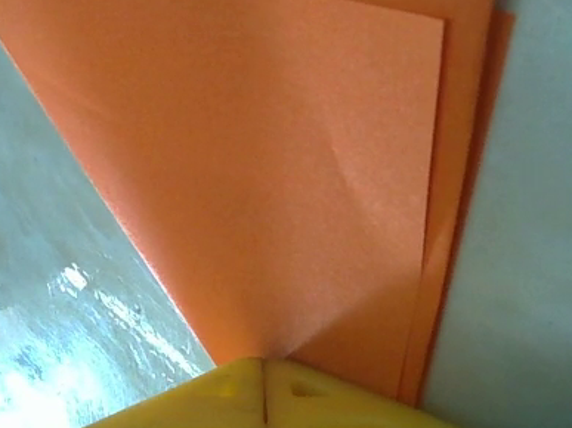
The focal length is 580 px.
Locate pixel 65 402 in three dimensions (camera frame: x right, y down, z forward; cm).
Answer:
(-6.0, 5.1, 15.9)

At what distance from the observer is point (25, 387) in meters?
0.177

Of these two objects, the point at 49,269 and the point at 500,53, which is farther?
the point at 49,269

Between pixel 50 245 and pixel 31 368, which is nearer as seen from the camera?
pixel 50 245

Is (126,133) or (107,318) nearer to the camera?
(126,133)

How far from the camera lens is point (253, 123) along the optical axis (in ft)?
0.248

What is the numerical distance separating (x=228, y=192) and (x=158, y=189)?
16mm

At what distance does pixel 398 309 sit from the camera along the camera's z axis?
73 mm

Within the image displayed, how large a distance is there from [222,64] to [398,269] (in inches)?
1.35

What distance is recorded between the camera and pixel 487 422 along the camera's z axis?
0.236 ft

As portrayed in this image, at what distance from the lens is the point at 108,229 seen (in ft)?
0.371

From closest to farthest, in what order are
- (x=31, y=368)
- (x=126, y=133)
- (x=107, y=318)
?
(x=126, y=133), (x=107, y=318), (x=31, y=368)

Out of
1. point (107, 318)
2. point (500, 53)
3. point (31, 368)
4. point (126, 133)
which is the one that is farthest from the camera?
point (31, 368)

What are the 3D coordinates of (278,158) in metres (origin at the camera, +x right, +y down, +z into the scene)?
(-0.001, -0.007, 0.075)

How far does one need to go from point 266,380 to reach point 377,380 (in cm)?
1.5

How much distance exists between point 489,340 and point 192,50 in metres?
0.052

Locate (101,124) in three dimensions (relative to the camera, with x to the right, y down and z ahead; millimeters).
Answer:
(-32, -15, 98)

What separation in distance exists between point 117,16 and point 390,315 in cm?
5.8

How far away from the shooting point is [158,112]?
87 millimetres

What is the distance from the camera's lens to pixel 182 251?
0.318 ft

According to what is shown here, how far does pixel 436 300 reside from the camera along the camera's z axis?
69 mm

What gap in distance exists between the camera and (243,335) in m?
0.095

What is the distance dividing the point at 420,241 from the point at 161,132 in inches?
1.70
